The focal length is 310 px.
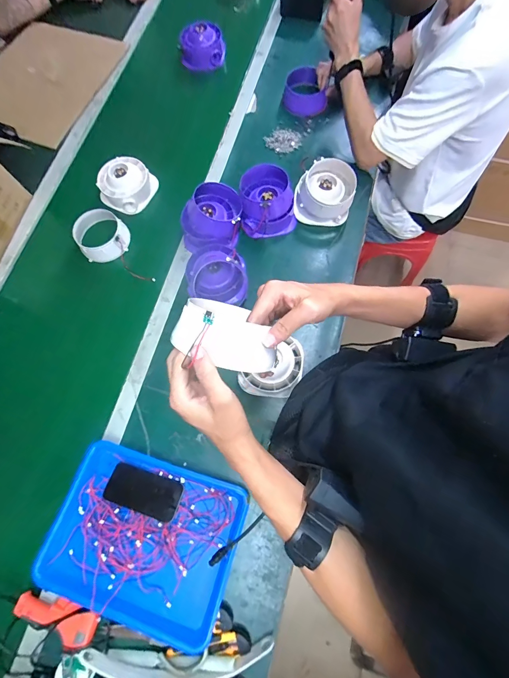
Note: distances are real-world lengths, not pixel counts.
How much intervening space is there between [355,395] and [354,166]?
69.8cm

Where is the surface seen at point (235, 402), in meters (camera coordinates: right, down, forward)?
(-0.019, 0.065, 0.319)

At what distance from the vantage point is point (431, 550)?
0.216m

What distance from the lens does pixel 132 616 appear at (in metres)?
0.523

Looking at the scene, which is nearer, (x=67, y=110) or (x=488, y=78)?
(x=488, y=78)

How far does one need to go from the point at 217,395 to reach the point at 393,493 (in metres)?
0.179

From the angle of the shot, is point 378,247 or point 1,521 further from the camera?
point 378,247

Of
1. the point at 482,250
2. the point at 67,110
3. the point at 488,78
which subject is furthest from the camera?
the point at 482,250

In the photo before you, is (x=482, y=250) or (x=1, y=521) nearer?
(x=1, y=521)

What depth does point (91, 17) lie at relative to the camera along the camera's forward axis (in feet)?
3.600

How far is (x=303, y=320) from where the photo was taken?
0.322 m

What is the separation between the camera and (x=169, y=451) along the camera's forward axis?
2.069ft

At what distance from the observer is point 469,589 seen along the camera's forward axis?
0.601 ft

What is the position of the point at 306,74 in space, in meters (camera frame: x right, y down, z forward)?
(0.144, -0.737, 0.871)

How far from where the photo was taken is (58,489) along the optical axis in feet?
3.254

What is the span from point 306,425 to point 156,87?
1130mm

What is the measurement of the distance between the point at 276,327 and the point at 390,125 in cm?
65.9

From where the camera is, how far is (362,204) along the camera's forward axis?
2.660 ft

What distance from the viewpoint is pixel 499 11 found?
0.556 meters

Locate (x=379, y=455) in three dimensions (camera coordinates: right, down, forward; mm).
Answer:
(124, 116, 310)

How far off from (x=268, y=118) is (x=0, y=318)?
38.32 inches

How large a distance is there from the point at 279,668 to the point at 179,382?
1.332 metres

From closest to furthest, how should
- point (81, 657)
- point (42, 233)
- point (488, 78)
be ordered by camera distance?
point (81, 657)
point (488, 78)
point (42, 233)
